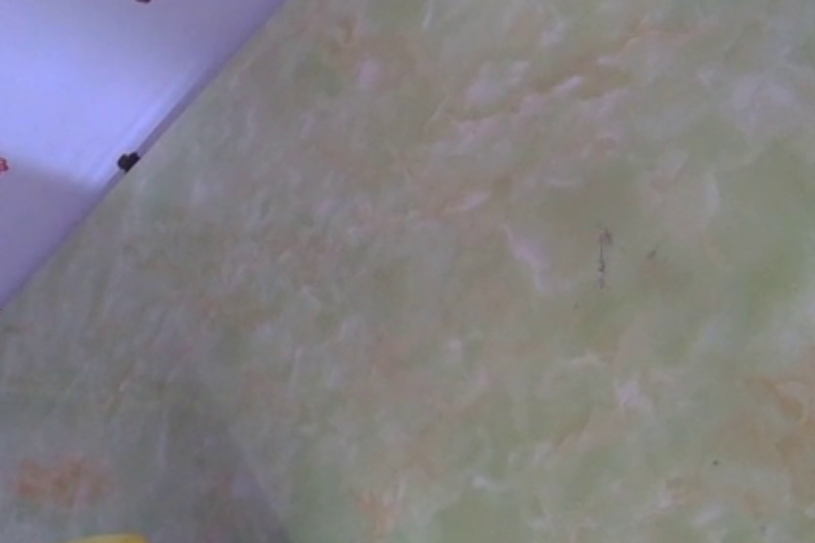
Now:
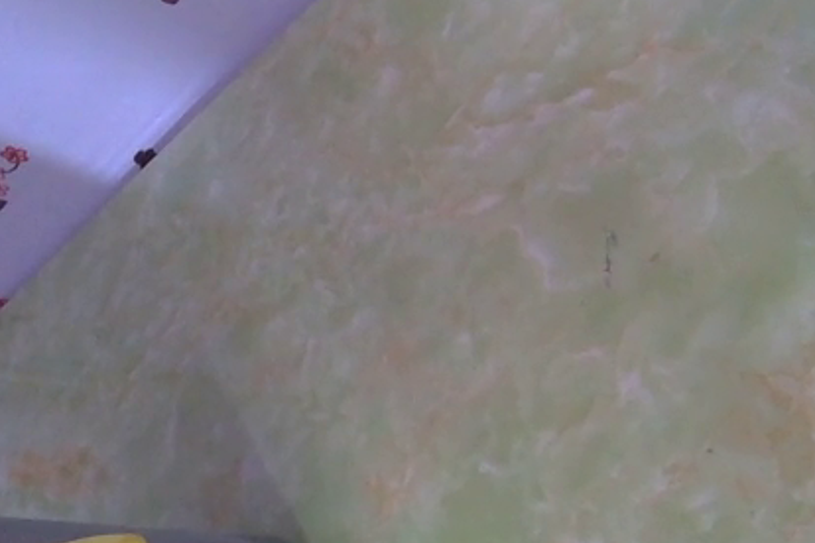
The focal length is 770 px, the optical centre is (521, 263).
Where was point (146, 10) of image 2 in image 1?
[119, 10]
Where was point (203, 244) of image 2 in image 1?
[189, 251]
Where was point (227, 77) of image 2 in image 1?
[207, 76]
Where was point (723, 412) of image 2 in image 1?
[728, 421]
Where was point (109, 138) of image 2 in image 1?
[91, 143]
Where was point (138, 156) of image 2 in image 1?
[122, 160]
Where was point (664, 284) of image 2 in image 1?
[662, 284]
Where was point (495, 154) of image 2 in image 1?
[481, 149]
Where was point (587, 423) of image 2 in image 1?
[585, 434]
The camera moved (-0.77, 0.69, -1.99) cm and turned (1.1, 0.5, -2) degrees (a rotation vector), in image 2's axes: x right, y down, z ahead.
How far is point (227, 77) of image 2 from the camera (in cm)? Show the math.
Same point in image 1: (207, 76)
Lens distortion: small
With the camera's turn undone = (207, 76) rotated by (-1.1, -0.5, 2) degrees = (207, 80)
Disparity in x = 207 - 227 = -20 px
Pixels from centre = 207 - 521 = -314 px
Depth = (focal length * move right - pixels from centre * move ahead) / disparity = (770 * (-0.77) - (-314) * (-1.99)) / (-20) = (-592.9 - 624.86) / (-20) = -1217.76 / (-20) = 60.9 cm
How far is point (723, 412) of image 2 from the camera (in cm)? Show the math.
Same point in image 1: (728, 421)
Lens distortion: small
With the camera's turn undone = (728, 421) rotated by (-1.1, -0.5, 2) degrees = (716, 443)
Disparity in y = 443 - 412 = 31 px
Pixels from centre = 443 - 263 = 180 px
Depth = (focal length * move down - pixels from centre * move ahead) / disparity = (770 * 0.69 - 180 * (-1.99)) / 31 = (531.3 - (-358.2)) / 31 = 889.5 / 31 = 28.7 cm
